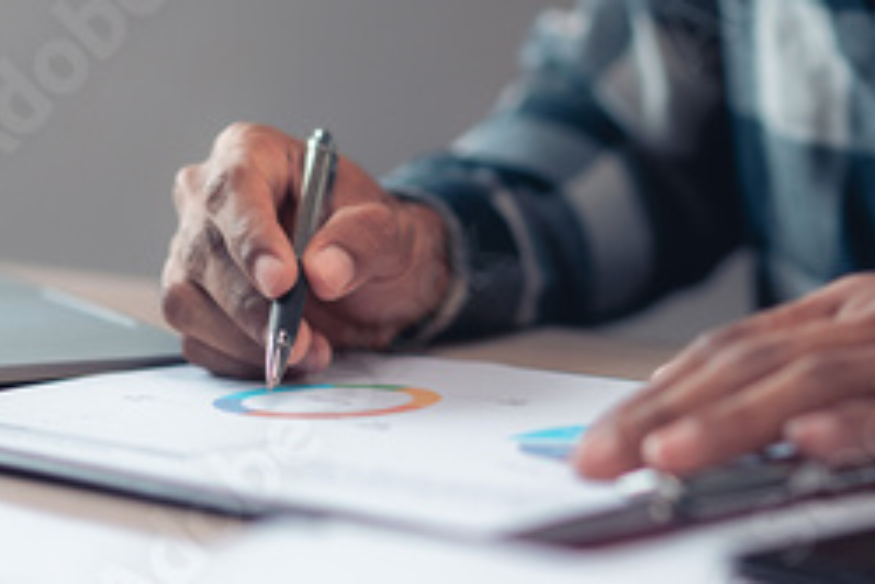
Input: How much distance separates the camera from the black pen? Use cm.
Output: about 98.3 cm
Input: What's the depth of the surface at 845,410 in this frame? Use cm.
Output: about 71.1 cm
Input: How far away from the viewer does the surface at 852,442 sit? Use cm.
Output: about 70.5 cm
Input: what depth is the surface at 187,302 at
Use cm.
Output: about 98.6 cm
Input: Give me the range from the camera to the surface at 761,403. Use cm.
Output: about 70.8 cm
